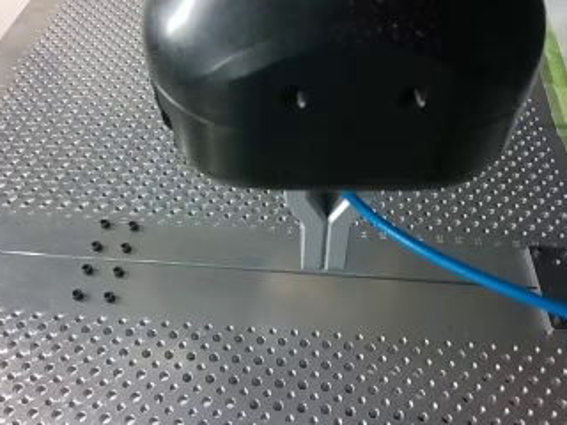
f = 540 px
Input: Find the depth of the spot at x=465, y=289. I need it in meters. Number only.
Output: 0.529
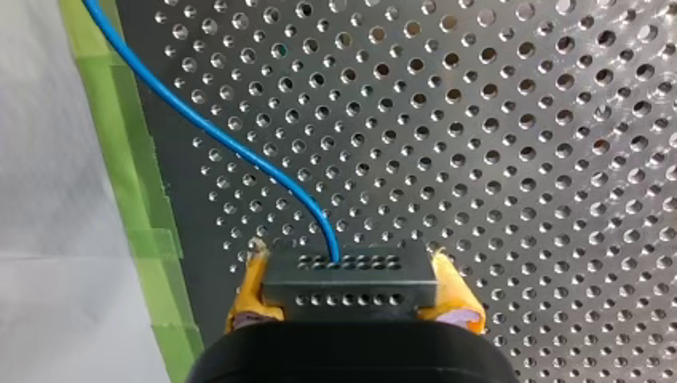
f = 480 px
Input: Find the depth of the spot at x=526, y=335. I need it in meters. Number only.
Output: 0.344
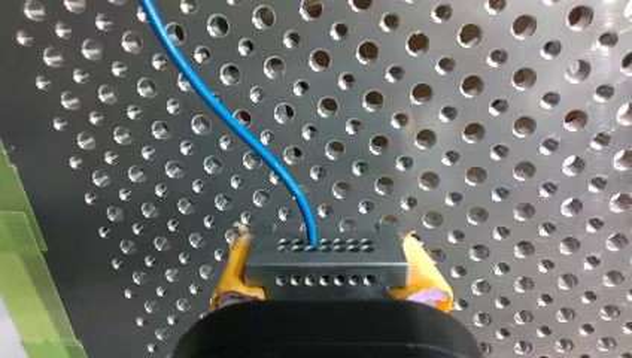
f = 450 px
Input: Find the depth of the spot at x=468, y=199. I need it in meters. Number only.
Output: 0.207
